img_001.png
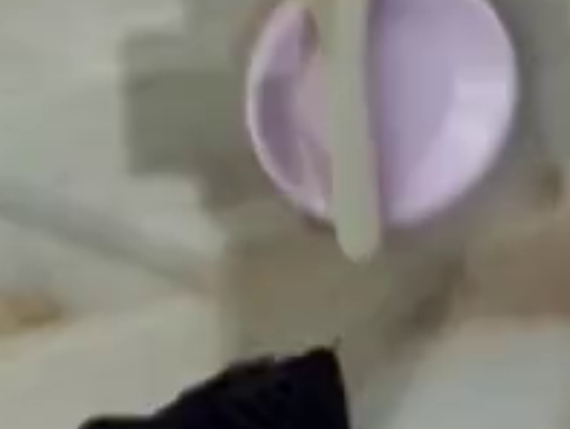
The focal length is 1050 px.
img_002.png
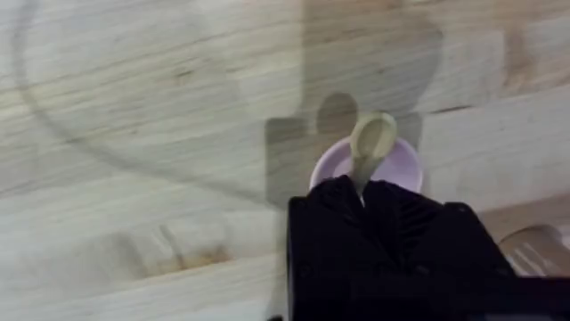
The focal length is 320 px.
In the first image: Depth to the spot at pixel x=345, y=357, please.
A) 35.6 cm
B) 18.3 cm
A

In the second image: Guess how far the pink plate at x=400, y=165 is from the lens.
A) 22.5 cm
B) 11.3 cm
A

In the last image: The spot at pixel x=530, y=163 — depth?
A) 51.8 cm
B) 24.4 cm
B

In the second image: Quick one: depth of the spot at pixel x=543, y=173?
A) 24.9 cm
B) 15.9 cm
A

